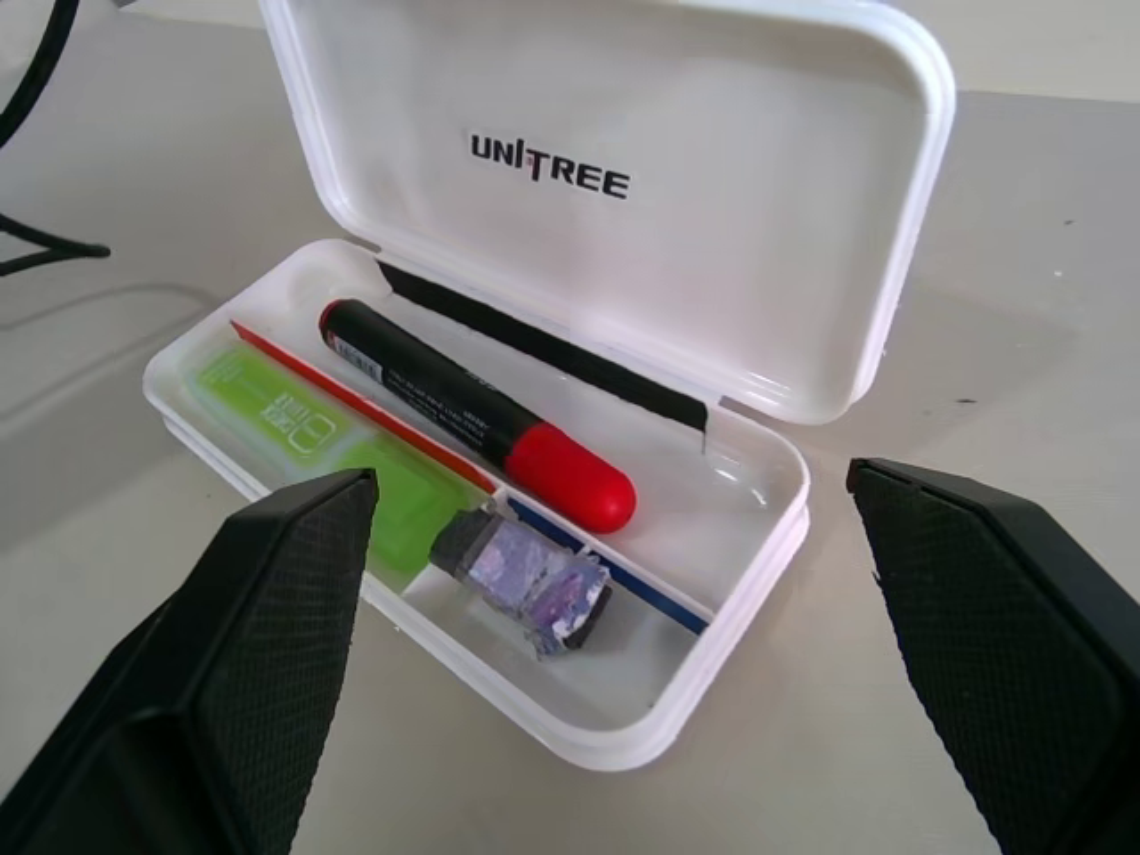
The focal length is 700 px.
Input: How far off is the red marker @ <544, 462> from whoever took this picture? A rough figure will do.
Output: 0.18 meters.
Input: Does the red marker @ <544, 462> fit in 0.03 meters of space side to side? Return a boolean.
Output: True
